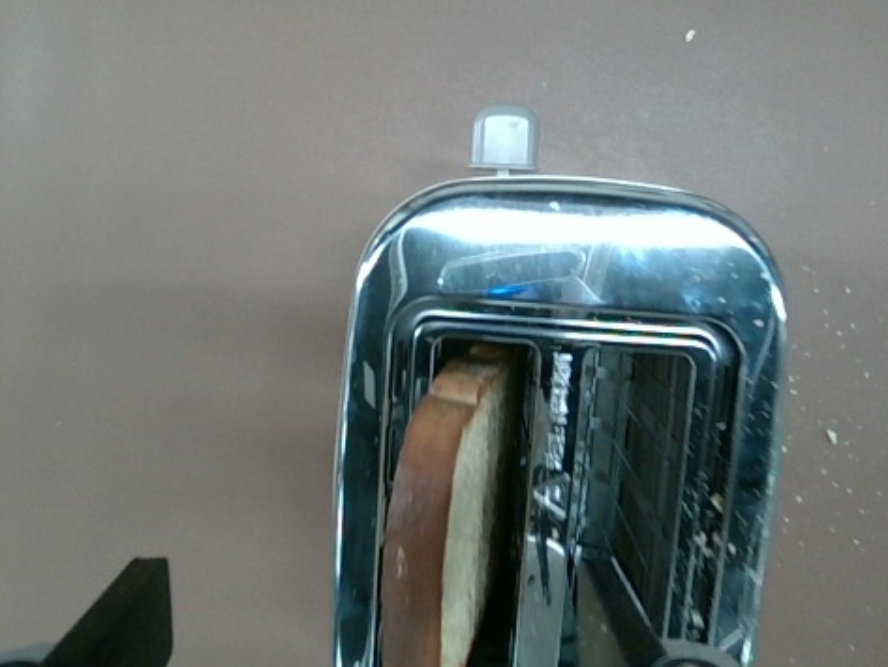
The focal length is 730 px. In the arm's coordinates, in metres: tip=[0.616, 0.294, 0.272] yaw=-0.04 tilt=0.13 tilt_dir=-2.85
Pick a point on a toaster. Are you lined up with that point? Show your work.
Toaster: pixel (633, 294)
Spot straight below the gripper: (405, 493)
Gap right in the image ≈ 0.070 m
Gap up in the image ≈ 0.053 m
Image right, in the arm's axes = (cos(yaw), sin(yaw)) = (cos(-0.04), sin(-0.04)) = (0.999, -0.040)
Image up, in the arm's axes = (-sin(yaw), cos(yaw)) = (0.040, 0.999)
Move = gap right × image right + gap up × image up = 0.070 × (0.999, -0.040) + 0.053 × (0.040, 0.999) = (0.072, 0.050) m
Target = tip + move = (0.616, 0.294) + (0.072, 0.050) = (0.688, 0.344) m
Distance to move = √(0.072² + 0.050²) = 0.088 m
Lined up (within 0.02 m)? 0.088 ≥ 0.02, so no
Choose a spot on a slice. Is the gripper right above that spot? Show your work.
Slice: pixel (438, 551)
Spot straight below the gripper: (405, 493)
Gap right in the image ≈ 0.010 m
Gap up in the image ≈ -0.017 m
Image right, in the arm's axes = (cos(yaw), sin(yaw)) = (cos(-0.04), sin(-0.04)) = (0.999, -0.040)
Image up, in the arm's axes = (-sin(yaw), cos(yaw)) = (0.040, 0.999)
Move = gap right × image right + gap up × image up = 0.010 × (0.999, -0.040) + (-0.017) × (0.040, 0.999) = (0.009, -0.017) m
Target = tip + move = (0.616, 0.294) + (0.009, -0.017) = (0.625, 0.277) m
Distance to move = √(0.009² + (-0.017)²) = 0.019 m
Lined up (within 0.02 m)? 0.019 < 0.02, so yes
